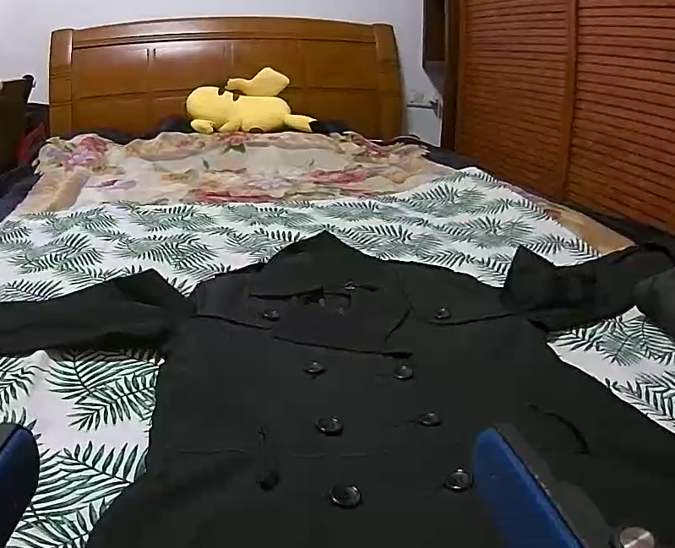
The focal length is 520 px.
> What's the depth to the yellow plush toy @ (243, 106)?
about 1.81 metres
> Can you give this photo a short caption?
A dark buttoned coat lies spread out on a bed in a bedroom.
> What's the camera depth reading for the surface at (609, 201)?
about 1.16 metres
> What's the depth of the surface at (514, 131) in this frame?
about 1.54 metres
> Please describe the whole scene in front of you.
A black coat with two columns of buttons is laid out on a bed, over a white sheet printed with green leaves. Behind it are a floral cover, a yellow plush toy and a wooden headboard, with slatted reddish-brown wooden doors on the right. Blue-edged gripper fingers show at the bottom of the view.
